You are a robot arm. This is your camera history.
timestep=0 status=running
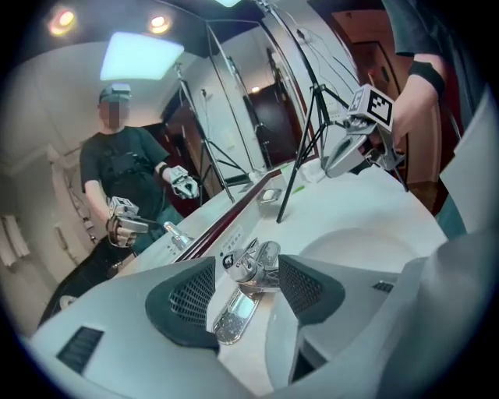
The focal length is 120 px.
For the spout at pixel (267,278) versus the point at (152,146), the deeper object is the point at (152,146).
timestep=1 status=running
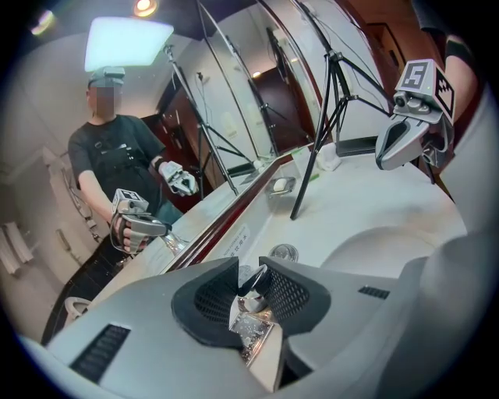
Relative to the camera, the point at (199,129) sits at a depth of 517 mm.
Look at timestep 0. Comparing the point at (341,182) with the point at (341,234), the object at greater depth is the point at (341,182).
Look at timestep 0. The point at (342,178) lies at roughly 514 mm from the camera.
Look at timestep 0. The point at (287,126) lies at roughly 729 mm from the camera.
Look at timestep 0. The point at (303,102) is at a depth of 529 mm.
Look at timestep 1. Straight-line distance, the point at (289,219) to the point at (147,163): 794 mm.
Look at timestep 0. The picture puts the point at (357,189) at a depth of 391 mm.
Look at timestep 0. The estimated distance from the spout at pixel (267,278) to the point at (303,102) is 830 mm.
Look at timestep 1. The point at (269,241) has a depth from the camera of 290 mm.
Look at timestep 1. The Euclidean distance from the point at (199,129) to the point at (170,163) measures 225 mm.
